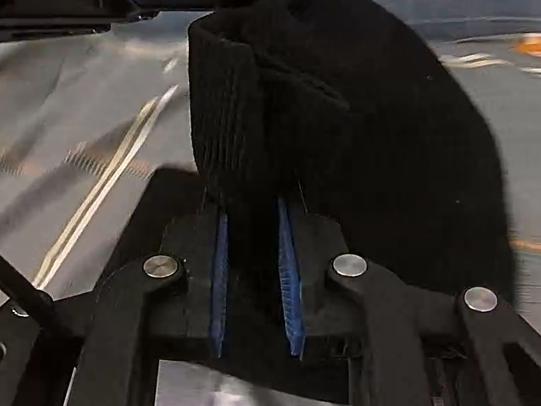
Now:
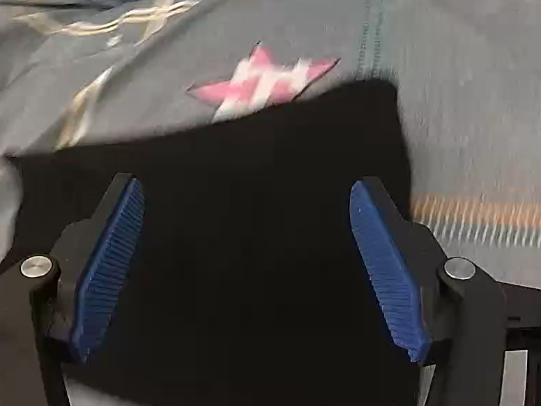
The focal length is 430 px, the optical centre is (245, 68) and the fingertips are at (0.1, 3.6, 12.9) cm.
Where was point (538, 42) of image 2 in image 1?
out of view
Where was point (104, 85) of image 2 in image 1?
[169, 103]
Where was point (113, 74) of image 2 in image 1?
[174, 96]
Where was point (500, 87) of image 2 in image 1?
[517, 145]
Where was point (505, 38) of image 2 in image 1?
[521, 108]
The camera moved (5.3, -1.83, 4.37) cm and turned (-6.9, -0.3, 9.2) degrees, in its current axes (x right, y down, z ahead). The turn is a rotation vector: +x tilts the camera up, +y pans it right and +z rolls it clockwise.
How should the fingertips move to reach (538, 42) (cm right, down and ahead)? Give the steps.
Same point in image 1: out of view, so can't triangulate
Depth by eye ≈ 22.8 cm
Right of the camera ≈ 18.8 cm
Down from the camera ≈ -1.6 cm
Offset = (right, down, depth) − fingertips = (18.8, -1.6, 22.8) − (0.1, 3.6, 12.9) = (18.7, -5.2, 9.9) cm
Is that point where the fingertips would close? no
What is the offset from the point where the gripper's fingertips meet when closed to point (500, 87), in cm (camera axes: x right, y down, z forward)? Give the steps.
Same point in image 1: (517, 145)
Lens distortion: too large to triangulate
Depth by eye ≈ 21.8 cm
Right of the camera ≈ 14.8 cm
Down from the camera ≈ 1.1 cm
Offset = (right, down, depth) − fingertips = (14.8, 1.1, 21.8) − (0.1, 3.6, 12.9) = (14.7, -2.5, 8.9) cm
Is that point where the fingertips would close? no
